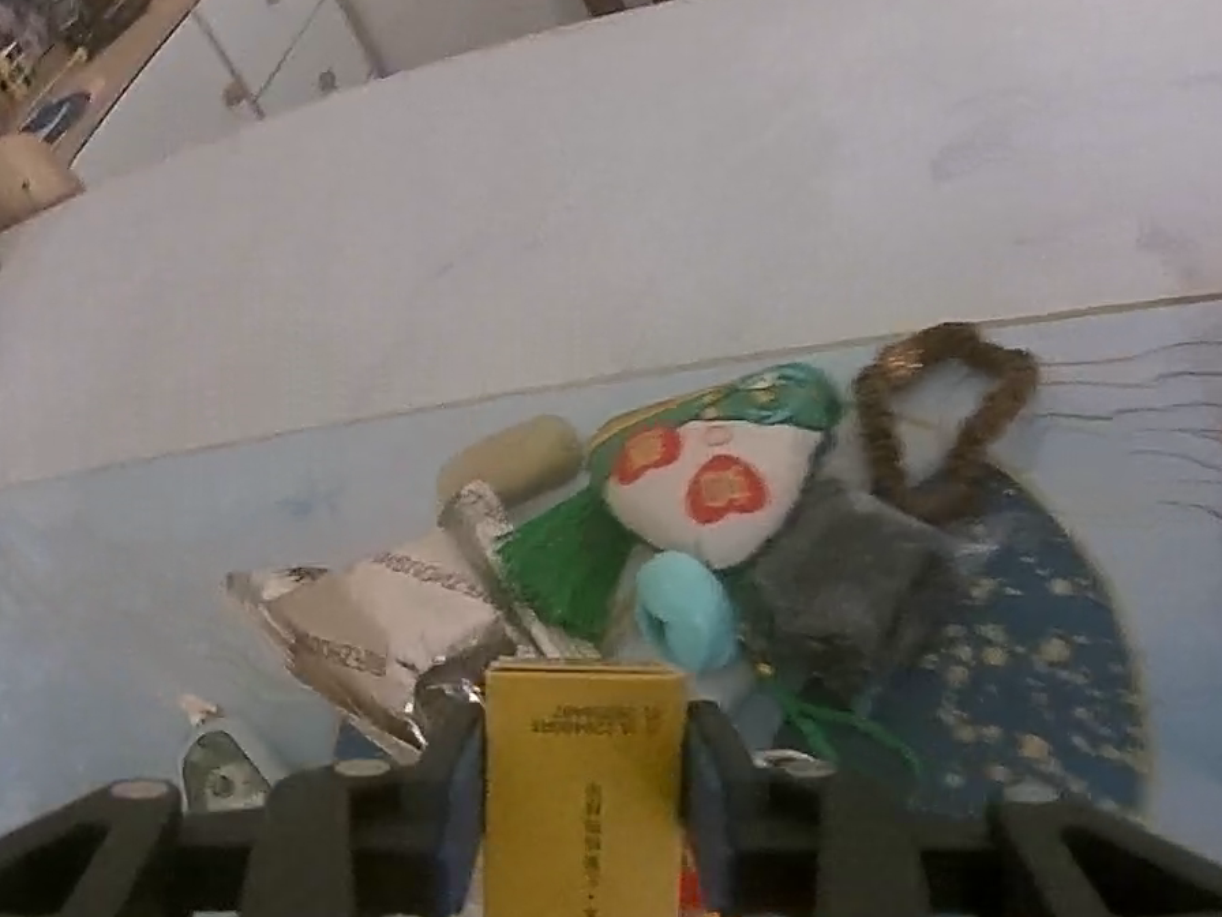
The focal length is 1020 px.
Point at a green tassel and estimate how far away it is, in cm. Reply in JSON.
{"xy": [561, 564], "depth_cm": 31.4}
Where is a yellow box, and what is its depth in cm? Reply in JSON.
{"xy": [584, 846], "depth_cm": 12.6}
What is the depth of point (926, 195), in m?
0.37
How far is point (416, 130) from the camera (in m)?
0.55
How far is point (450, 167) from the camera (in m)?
0.51
